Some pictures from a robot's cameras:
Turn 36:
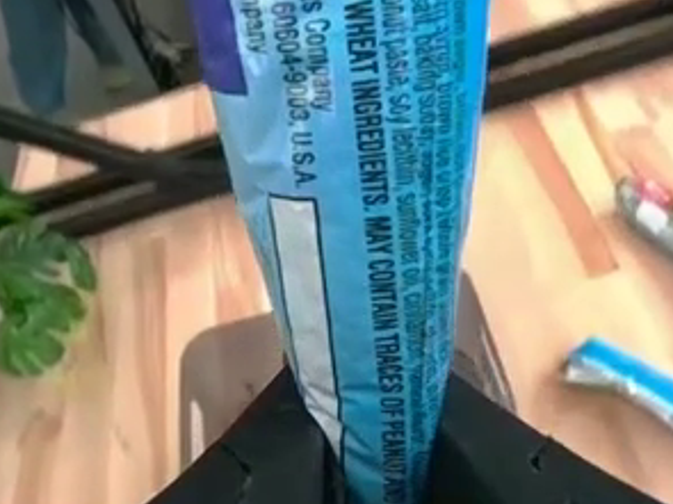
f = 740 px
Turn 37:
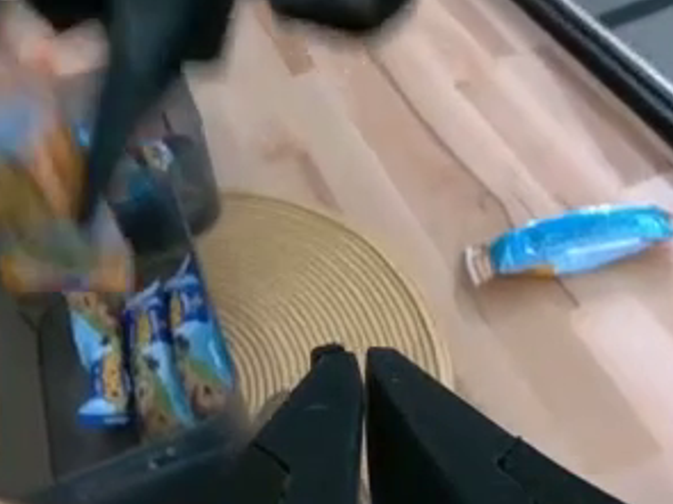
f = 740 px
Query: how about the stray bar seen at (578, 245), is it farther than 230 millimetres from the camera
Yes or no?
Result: Yes.
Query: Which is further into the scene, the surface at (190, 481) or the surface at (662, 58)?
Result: The surface at (662, 58).
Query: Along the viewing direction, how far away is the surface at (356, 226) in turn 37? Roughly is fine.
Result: 527 millimetres.
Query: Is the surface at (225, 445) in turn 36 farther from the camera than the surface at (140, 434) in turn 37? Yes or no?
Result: No.
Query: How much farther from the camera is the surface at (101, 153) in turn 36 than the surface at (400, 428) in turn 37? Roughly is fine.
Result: 561 millimetres.
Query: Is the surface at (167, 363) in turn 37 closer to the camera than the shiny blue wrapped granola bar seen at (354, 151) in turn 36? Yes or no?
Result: No.
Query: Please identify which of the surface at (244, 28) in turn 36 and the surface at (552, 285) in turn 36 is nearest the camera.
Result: The surface at (244, 28) in turn 36.
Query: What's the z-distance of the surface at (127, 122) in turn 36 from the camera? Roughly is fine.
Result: 812 millimetres.
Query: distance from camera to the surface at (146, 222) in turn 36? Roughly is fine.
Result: 706 millimetres.
